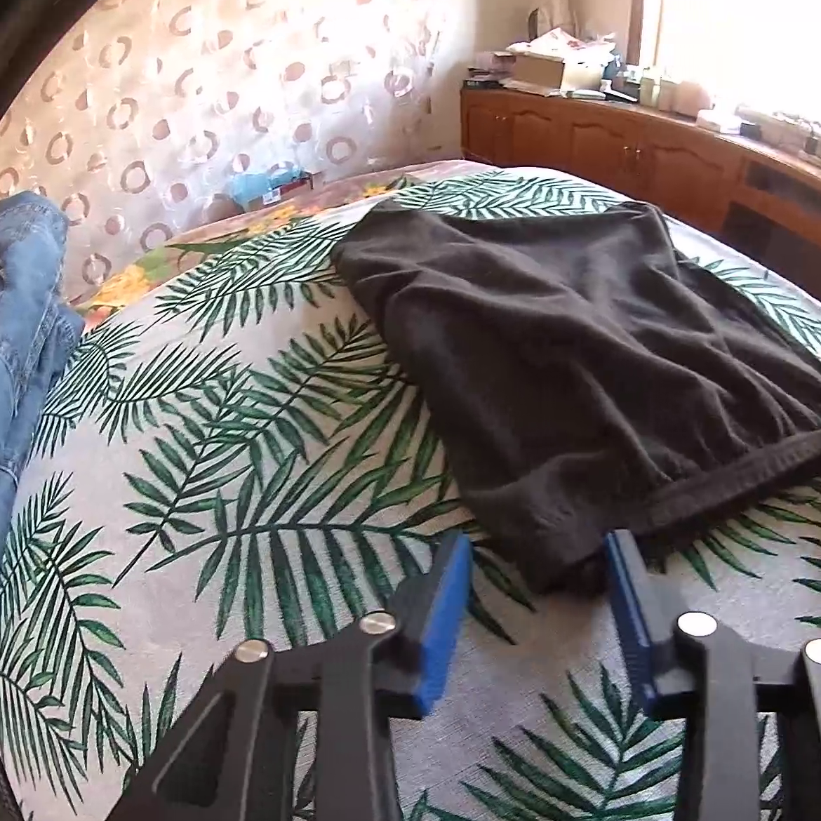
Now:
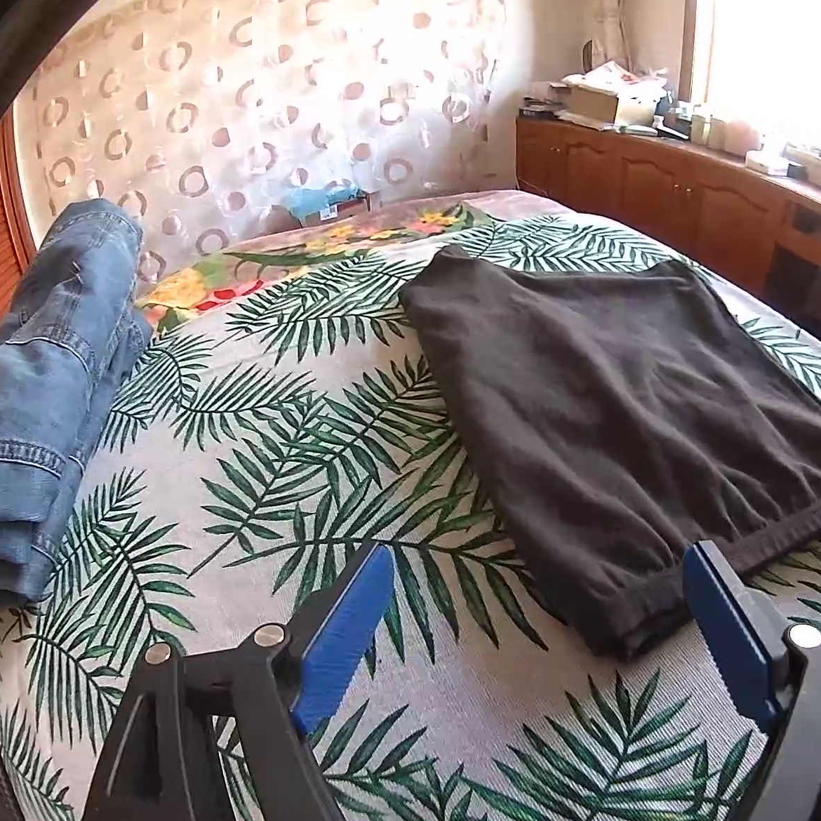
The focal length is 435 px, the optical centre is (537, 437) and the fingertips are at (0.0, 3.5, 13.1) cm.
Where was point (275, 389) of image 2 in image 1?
[199, 367]
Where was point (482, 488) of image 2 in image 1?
[423, 452]
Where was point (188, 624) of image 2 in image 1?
[116, 640]
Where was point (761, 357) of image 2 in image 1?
[728, 295]
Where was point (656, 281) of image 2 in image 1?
[609, 215]
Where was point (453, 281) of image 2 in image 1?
[388, 233]
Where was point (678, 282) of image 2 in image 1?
[633, 213]
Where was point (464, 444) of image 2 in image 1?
[401, 403]
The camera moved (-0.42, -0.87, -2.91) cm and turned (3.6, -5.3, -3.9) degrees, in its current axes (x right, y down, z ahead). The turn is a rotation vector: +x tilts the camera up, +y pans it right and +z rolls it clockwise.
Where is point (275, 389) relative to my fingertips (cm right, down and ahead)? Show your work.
Same point in image 1: (199, 367)
Lens distortion: too large to triangulate
Depth ~ 23.1 cm
Right of the camera ~ -16.1 cm
Down from the camera ~ -3.0 cm
Offset = (right, down, depth) - fingertips = (-16.1, -3.0, 23.1) - (0.0, 3.5, 13.1) = (-16.1, -6.5, 10.0) cm
Would the fingertips close on that exact spot? no
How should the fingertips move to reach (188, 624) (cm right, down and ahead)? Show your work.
Same point in image 1: (116, 640)
Lens distortion: too large to triangulate
Depth ~ 12.8 cm
Right of the camera ~ -15.0 cm
Down from the camera ~ 8.0 cm
Offset = (right, down, depth) - fingertips = (-15.0, 8.0, 12.8) - (0.0, 3.5, 13.1) = (-15.0, 4.5, -0.3) cm
Would the fingertips close on that exact spot? no
